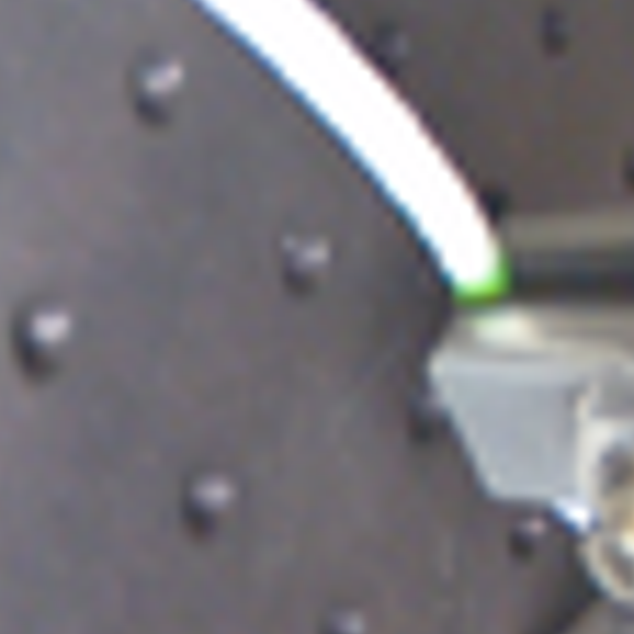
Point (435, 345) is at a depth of 13.6 centimetres.
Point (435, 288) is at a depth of 14.5 centimetres.
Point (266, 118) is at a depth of 12.9 centimetres.
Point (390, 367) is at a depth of 14.1 centimetres.
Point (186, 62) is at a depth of 12.2 centimetres.
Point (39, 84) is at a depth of 11.1 centimetres.
